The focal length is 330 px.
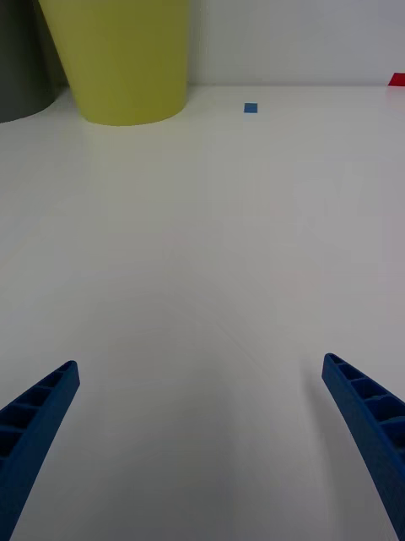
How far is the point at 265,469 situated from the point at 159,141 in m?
0.361

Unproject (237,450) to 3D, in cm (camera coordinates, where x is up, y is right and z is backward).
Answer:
(-8.3, 1.8, -15.5)

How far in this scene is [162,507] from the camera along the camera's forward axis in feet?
0.457

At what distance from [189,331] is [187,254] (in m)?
0.071

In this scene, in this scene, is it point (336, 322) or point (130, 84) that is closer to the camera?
point (336, 322)

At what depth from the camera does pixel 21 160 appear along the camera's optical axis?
0.374 m

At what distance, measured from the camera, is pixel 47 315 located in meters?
0.214

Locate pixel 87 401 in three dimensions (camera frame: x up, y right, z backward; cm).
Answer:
(-6.7, -5.8, -17.3)

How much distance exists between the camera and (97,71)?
389 millimetres

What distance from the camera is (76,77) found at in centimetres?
40.8

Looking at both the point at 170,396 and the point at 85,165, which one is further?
the point at 85,165

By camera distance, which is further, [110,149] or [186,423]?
[110,149]

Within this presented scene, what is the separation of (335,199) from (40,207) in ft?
0.889

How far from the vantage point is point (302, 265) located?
0.794ft

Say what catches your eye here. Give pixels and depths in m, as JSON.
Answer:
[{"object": "light green bin", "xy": [118, 59], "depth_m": 0.379}, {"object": "gray bin", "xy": [21, 68], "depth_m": 0.433}]

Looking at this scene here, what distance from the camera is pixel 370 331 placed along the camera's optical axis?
0.200 metres

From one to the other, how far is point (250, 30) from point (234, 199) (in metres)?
0.352

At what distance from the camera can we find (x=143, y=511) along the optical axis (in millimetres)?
138
